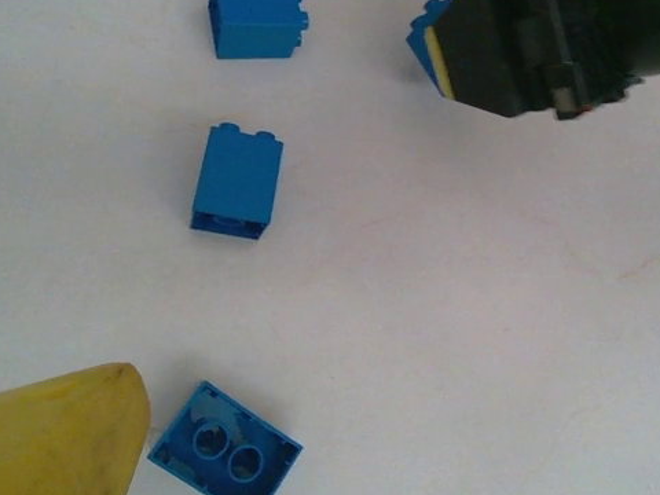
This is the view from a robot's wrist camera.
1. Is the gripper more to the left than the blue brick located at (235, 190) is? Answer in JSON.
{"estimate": false}
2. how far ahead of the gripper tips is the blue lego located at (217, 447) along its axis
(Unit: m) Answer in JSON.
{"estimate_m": 0.072}
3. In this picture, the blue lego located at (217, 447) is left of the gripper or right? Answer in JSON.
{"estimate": "left"}
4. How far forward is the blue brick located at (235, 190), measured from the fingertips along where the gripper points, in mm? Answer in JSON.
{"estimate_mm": 132}
